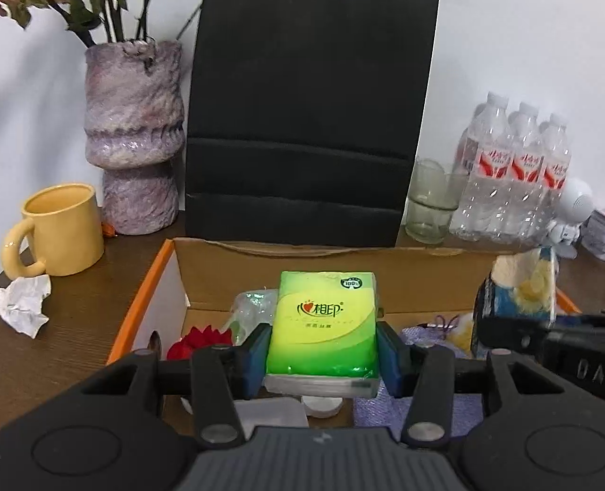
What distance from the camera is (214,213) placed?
0.400 m

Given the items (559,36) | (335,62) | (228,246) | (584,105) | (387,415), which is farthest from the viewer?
(584,105)

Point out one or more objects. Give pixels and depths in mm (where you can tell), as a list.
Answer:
- crumpled tissue (10,305)
- counter (43,362): 225 mm
- green tissue pack (323,324): 151 mm
- open cardboard box (326,268)
- black paper bag (312,117): 359 mm
- yellow mug (62,230): 308 mm

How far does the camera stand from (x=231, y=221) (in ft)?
1.331

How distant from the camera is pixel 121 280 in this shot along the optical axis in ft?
1.108

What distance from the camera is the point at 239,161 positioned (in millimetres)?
376

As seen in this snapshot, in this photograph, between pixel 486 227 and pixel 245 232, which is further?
pixel 486 227

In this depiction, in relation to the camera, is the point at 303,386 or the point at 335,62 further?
the point at 335,62

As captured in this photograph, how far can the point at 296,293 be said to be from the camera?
0.166 m

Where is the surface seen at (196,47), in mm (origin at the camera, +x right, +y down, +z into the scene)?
(-114, -207, 317)

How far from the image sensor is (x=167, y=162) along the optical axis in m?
0.424

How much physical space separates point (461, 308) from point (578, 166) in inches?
16.85

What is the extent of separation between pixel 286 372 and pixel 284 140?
285mm

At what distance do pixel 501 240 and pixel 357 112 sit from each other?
13.29 inches

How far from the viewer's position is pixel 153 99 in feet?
1.143

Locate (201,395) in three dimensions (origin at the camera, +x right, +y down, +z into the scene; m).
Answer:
(-0.024, 0.034, 0.073)

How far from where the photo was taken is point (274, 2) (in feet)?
1.005

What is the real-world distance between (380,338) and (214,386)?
78 millimetres
